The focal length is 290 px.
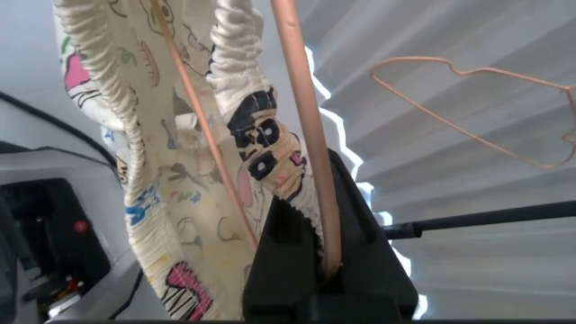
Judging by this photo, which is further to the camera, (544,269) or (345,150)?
(345,150)

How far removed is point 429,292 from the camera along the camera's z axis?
1422 millimetres

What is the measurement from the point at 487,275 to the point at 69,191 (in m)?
1.49

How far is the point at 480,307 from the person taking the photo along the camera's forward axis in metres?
1.22

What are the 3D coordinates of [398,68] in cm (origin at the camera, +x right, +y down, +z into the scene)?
(47.7, -38.0, 120.8)

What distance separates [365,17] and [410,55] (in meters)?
0.28

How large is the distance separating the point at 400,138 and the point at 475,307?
80.7cm

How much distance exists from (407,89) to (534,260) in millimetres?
783

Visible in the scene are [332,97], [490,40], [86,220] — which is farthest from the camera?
[332,97]

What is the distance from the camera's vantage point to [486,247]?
1138 mm

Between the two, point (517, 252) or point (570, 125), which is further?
point (517, 252)

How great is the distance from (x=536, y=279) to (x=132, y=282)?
133.5 cm

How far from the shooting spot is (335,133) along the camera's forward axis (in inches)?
60.33

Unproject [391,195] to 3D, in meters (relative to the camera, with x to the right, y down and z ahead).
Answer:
(0.517, 0.173, 1.388)

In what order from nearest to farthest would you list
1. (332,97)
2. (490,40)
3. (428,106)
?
(490,40)
(428,106)
(332,97)

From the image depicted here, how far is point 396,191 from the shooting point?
4.485ft

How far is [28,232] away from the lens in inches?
26.24

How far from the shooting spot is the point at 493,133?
3.295 feet

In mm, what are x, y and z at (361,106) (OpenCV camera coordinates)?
(383, -264, 1442)

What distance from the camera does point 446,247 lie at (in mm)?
1282

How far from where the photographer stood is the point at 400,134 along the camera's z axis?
129.7 cm

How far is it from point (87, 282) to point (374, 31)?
1.32 meters
